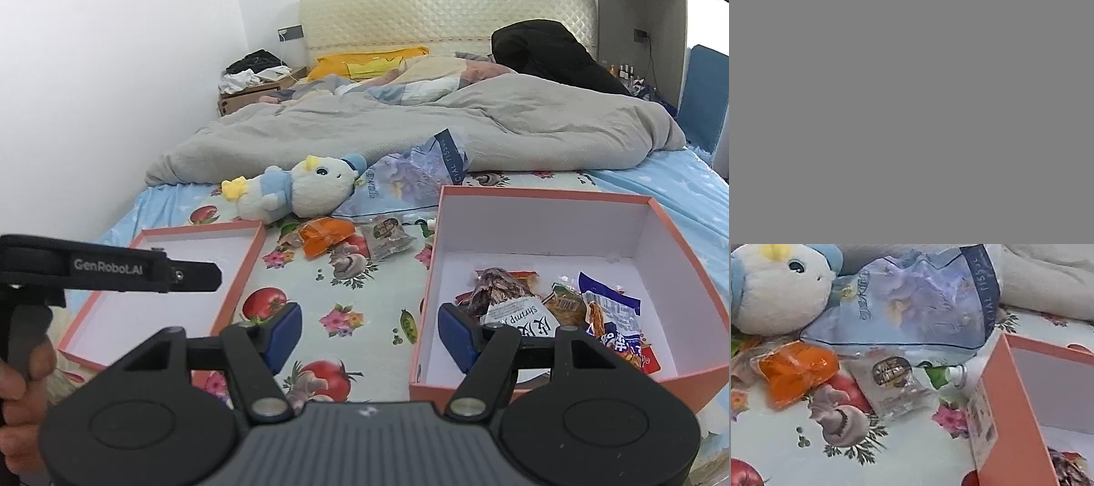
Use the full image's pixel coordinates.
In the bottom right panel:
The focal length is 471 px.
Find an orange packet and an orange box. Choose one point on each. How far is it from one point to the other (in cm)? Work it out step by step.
Orange packet: pixel (799, 371), depth ≈ 46.5 cm
Orange box: pixel (1015, 425), depth ≈ 40.4 cm
Offset in the image plane ≈ 20.9 cm
Depth offset = 46.5 - 40.4 = 6.1 cm
Straight-line distance = sqrt(offset in the image plane^2 + depth offset^2) = sqrt(20.9^2 + 6.1^2) = 21.8 cm
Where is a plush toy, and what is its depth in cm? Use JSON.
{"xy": [736, 289], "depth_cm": 46.7}
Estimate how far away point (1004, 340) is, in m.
0.454
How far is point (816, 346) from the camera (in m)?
0.516
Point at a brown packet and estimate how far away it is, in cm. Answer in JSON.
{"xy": [896, 383], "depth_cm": 50.0}
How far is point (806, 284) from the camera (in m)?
0.497
